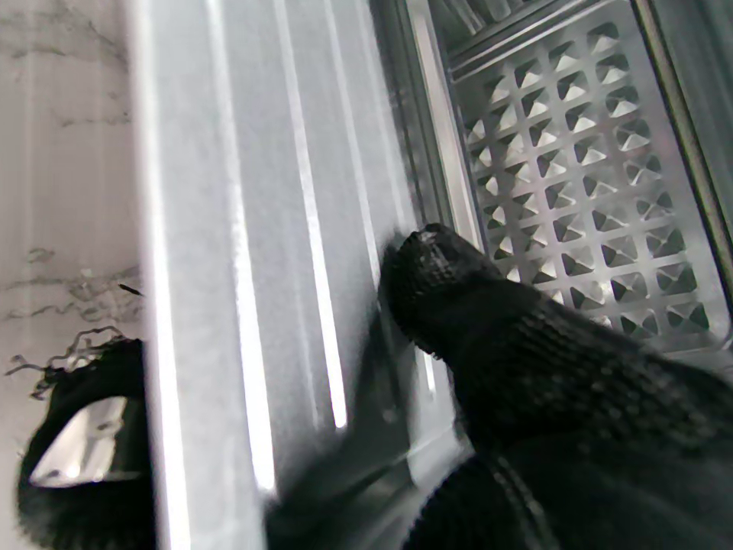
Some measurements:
**Question:** Quick one: depth of pixel x=599, y=198, in centimeters?
**Answer:** ~26.4 cm

**Question:** Depth check: which is nearer the camera, pixel x=117, y=114 or pixel x=22, y=195?
**Answer:** Pixel x=22, y=195

**Question:** So is pixel x=58, y=64 further from the camera than 20 cm, would you say? (yes/no)
**Answer:** No

**Question:** How far is pixel x=33, y=217 from me, looking through this camera, in centimeters?
**Answer:** ~10.9 cm

**Question:** Which is closer to the camera if you compare pixel x=139, y=284 and pixel x=62, y=360?
**Answer:** Pixel x=62, y=360

**Question:** Work out how far pixel x=117, y=114 is from pixel x=599, y=198. I need it in centimeters.
**Answer:** ~25.9 cm

